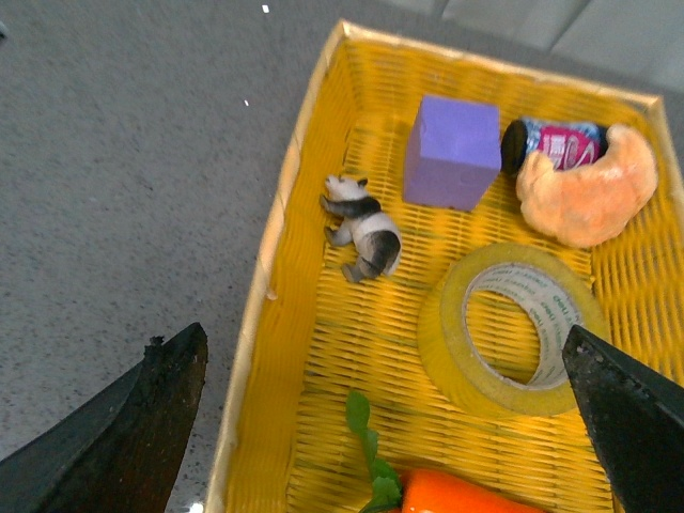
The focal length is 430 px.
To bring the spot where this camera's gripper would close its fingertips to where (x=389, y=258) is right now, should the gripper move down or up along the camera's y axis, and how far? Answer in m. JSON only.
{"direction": "up", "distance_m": 0.022}

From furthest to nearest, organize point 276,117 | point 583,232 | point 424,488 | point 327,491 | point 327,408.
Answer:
point 276,117
point 583,232
point 327,408
point 327,491
point 424,488

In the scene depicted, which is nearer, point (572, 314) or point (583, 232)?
point (572, 314)

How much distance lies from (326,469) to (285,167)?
186 millimetres

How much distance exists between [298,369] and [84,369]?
0.446 ft

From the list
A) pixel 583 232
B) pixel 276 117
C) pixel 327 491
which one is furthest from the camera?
pixel 276 117

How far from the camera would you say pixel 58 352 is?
0.887 ft

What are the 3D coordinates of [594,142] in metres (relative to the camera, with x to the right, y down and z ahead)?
(0.196, -0.093, 0.327)

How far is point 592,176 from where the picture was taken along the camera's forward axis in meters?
0.305

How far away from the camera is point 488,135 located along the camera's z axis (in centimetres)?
30.1

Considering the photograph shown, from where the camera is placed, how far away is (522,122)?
1.097 feet

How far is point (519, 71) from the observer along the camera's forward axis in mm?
348

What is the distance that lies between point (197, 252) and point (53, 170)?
0.433 feet

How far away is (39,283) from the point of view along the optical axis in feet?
0.940

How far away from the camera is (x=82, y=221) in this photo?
309mm

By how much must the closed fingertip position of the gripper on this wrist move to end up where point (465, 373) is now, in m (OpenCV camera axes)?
(0.060, 0.045, 0.141)

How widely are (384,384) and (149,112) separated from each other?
290mm

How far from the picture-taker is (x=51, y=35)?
37.8 centimetres

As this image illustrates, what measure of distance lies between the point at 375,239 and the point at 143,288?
0.536 feet

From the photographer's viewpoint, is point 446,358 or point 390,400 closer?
point 446,358

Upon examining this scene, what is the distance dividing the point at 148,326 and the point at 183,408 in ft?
0.722

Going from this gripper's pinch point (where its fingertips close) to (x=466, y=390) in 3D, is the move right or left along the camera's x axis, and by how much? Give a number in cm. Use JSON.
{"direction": "right", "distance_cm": 6.4}

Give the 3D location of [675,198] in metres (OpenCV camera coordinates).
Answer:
(0.245, -0.047, 0.309)

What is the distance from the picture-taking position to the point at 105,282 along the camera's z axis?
0.293 m

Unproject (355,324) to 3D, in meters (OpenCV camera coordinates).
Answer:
(0.010, 0.042, 0.296)

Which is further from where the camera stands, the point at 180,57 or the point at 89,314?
the point at 180,57

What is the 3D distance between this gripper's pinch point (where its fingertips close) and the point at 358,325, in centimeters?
19.5
